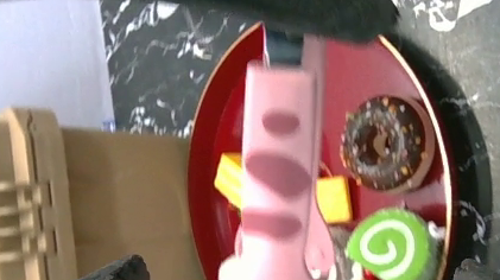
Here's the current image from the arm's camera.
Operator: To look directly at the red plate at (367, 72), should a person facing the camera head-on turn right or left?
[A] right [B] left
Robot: [B] left
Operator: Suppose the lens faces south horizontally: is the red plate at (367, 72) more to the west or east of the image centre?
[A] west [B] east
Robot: [A] west
